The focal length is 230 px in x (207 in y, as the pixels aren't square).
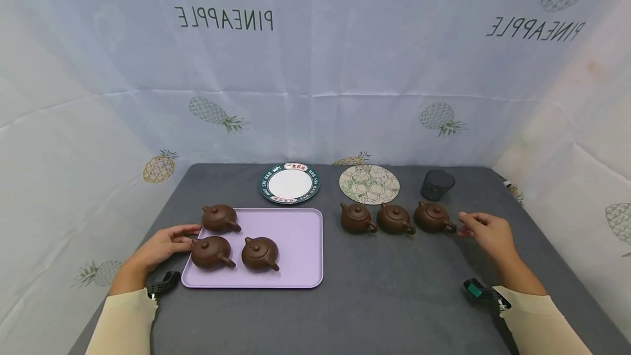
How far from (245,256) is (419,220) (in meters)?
0.43

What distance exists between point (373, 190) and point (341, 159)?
0.16 m

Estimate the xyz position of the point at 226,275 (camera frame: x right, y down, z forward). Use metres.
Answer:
(-0.195, 0.237, 0.492)

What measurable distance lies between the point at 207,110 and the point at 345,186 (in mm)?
453

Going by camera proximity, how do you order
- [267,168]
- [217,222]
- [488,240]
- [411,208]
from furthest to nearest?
[267,168]
[411,208]
[217,222]
[488,240]

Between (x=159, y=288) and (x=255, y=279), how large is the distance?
7.20 inches

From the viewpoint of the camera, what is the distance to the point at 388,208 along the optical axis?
57.0 centimetres

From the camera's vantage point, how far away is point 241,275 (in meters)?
0.49

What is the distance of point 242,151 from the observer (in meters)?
0.72

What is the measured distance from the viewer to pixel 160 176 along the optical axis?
74.8 cm

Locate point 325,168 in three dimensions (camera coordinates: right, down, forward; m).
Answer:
(0.031, -0.032, 0.756)

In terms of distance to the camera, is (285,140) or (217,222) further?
(285,140)

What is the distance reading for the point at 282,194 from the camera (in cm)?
66.7

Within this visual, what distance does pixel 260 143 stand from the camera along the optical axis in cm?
69.4

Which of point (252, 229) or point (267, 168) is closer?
point (252, 229)

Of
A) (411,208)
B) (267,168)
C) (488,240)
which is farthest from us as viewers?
(267,168)

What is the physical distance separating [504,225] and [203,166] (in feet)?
2.76

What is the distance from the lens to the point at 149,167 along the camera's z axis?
0.70m

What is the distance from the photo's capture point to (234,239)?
1.827ft

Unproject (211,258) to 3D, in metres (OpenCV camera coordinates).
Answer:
(-0.220, 0.191, 0.478)

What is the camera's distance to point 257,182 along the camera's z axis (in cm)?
69.5

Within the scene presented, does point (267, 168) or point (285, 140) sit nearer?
point (285, 140)

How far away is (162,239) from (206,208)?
0.11 metres
